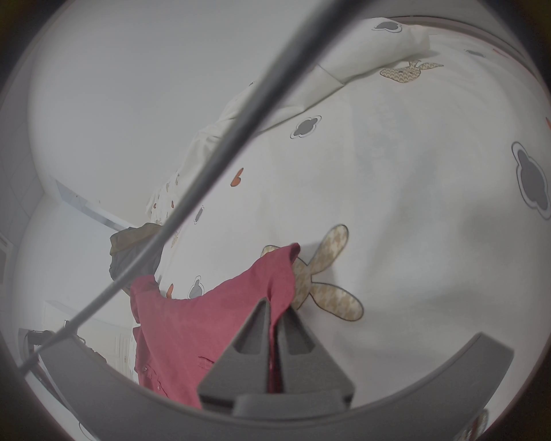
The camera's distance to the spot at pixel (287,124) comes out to 21 centimetres.
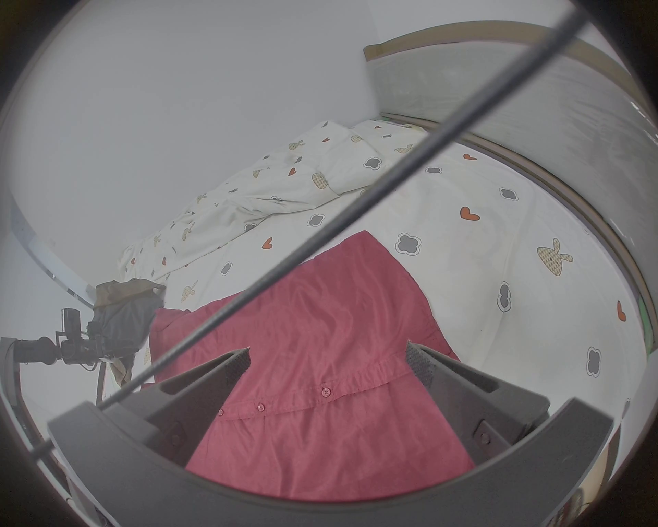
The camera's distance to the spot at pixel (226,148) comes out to 73 centimetres.
